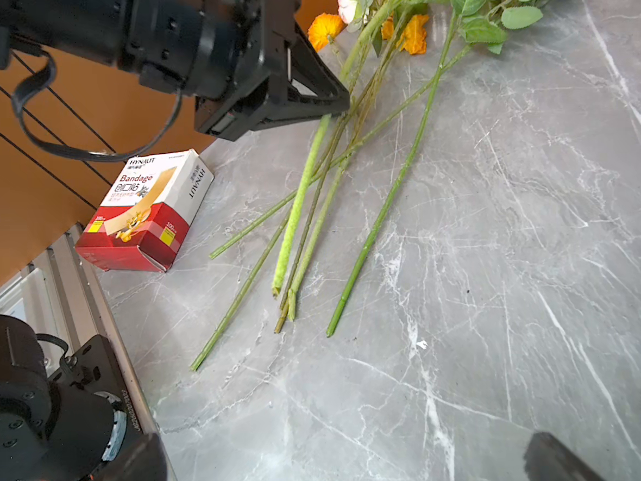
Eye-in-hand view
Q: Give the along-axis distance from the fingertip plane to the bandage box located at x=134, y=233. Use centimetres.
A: 29.0 cm.
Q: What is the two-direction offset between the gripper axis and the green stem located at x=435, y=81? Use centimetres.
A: Right: 11.0 cm / up: 5.1 cm.
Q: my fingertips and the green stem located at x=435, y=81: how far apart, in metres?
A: 0.412 m.
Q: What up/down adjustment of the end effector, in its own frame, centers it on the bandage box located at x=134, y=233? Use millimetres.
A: Down: 79 mm.
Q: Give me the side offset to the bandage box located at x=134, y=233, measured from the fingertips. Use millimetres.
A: Left: 217 mm.
